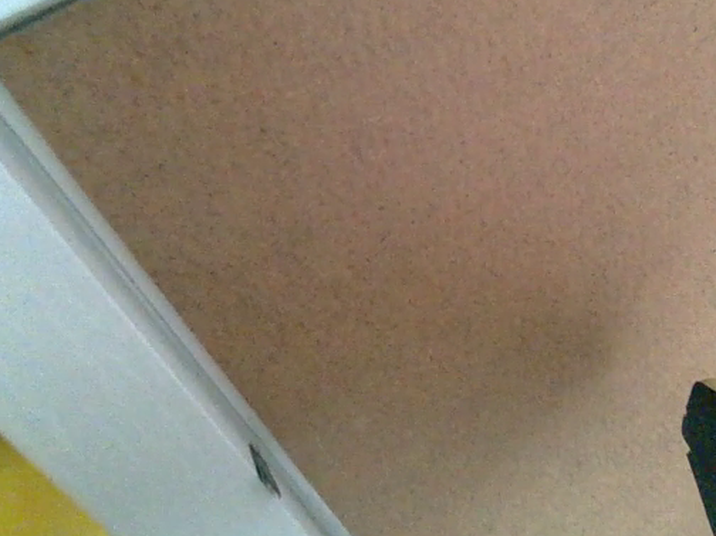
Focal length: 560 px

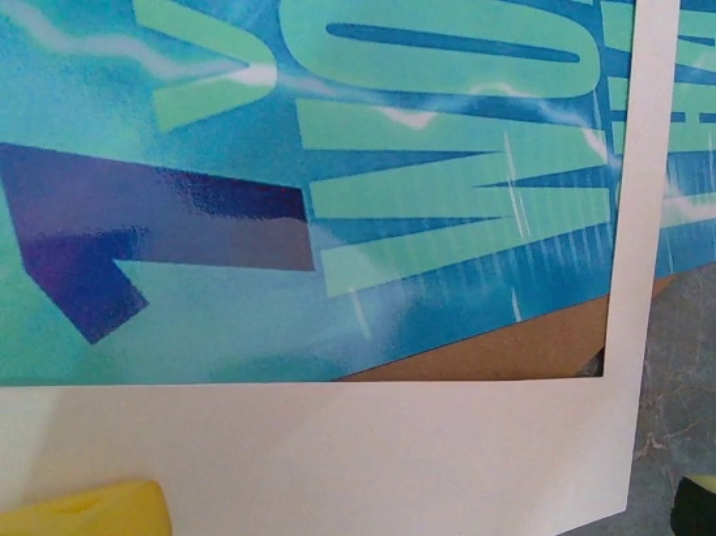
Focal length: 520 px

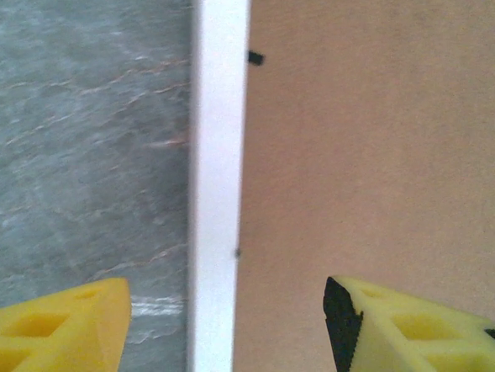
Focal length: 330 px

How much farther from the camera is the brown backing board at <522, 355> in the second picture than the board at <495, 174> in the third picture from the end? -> 4.3 centimeters
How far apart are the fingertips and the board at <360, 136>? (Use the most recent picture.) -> 10.1 centimeters
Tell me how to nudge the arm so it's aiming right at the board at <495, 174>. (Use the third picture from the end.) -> 1.6 centimeters to the right, 3.1 centimeters up
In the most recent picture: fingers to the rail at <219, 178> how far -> 5.1 centimeters
